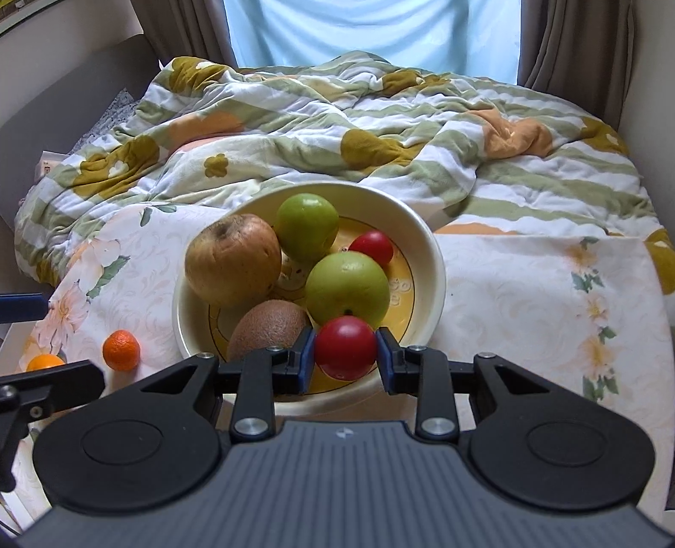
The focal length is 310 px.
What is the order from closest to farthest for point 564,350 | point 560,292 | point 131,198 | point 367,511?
point 367,511, point 564,350, point 560,292, point 131,198

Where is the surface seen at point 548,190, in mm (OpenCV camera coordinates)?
(436, -167, 535)

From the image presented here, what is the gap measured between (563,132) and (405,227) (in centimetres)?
72.9

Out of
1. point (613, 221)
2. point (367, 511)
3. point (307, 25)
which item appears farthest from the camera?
point (307, 25)

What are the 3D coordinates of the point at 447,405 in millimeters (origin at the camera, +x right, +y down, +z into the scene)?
(25, 31, 66)

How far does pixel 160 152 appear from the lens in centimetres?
79.6

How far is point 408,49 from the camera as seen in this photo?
1.06 m

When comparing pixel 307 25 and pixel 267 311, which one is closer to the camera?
pixel 267 311

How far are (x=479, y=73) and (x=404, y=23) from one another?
38.2cm

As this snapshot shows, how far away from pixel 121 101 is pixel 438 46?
1.40 metres

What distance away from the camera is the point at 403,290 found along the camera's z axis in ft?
0.74

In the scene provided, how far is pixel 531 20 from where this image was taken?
0.69m

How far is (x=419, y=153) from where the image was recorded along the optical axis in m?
0.56

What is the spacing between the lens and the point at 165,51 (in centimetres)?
110.3

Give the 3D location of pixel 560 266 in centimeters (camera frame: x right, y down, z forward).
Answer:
(19.3, -0.4, 22.8)

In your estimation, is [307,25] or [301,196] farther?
[307,25]

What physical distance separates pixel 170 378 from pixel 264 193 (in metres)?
0.22

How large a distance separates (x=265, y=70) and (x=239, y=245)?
3.979 ft

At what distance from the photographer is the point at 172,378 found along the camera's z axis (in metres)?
0.08

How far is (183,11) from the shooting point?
90.9 cm

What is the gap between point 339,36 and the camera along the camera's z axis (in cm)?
109.6

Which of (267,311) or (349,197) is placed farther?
(349,197)

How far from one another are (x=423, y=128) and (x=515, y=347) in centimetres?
63.2
